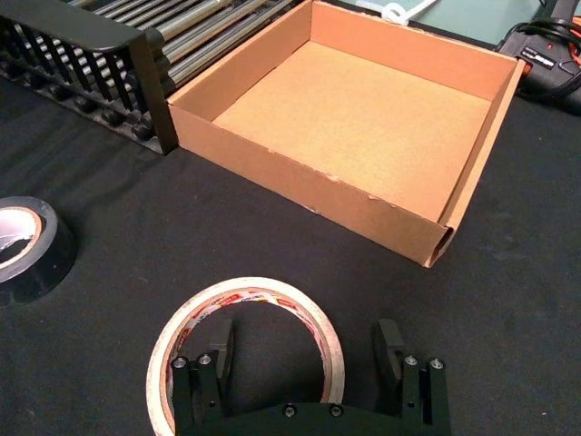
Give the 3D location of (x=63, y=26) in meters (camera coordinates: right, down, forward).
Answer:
(-0.131, -0.112, 0.202)

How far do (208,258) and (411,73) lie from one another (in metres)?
0.260

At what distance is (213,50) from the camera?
10.41 inches

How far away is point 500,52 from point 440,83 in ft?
0.167

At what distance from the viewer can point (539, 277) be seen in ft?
0.681

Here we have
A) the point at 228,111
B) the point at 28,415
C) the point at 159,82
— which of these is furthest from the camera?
the point at 228,111

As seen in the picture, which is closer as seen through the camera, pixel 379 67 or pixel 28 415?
pixel 28 415

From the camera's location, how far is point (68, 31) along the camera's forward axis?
0.199 m

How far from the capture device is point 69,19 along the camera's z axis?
207 mm

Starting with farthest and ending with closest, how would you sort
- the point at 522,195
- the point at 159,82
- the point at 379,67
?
the point at 379,67 > the point at 522,195 > the point at 159,82

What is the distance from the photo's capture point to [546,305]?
19.7 cm

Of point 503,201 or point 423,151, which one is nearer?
point 503,201

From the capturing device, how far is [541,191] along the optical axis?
0.249 m

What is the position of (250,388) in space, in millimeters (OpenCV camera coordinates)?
(-20, 79, 169)

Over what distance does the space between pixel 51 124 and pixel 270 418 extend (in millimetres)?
288

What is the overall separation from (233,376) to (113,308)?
0.249 feet

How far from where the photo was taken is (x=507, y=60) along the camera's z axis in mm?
286

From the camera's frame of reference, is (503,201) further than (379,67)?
No

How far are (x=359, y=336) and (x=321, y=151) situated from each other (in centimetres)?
14.1

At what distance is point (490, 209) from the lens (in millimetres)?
238

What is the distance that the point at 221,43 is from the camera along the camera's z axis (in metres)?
0.269

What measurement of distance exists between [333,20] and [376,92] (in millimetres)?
90

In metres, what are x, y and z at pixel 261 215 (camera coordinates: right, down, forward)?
(-0.020, -0.005, 0.231)
